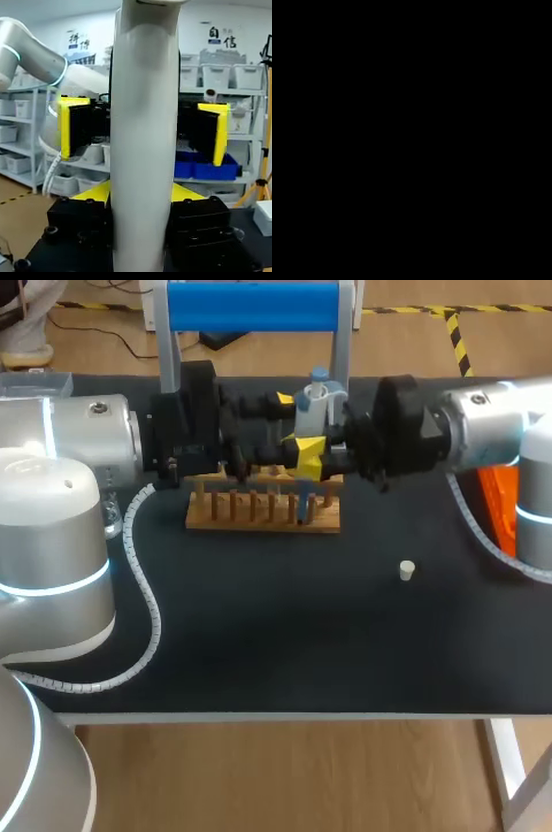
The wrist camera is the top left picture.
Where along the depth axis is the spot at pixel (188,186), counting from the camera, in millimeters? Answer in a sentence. The range from the camera to the spot at pixel (188,186) is 2067 millimeters.
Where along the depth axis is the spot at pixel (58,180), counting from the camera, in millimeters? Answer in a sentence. The range from the camera to the spot at pixel (58,180) is 2154 millimeters.
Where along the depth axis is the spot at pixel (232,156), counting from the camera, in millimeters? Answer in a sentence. The range from the camera to the spot at pixel (232,156) is 2151 millimeters.
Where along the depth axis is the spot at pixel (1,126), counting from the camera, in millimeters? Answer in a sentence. The range from the camera to the spot at pixel (1,126) is 2512 millimeters.
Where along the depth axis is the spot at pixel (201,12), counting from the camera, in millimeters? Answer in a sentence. The range from the camera to the spot at pixel (201,12) is 2098 millimeters.
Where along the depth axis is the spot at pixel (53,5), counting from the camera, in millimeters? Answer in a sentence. The range from the camera to the spot at pixel (53,5) is 2262 millimeters.
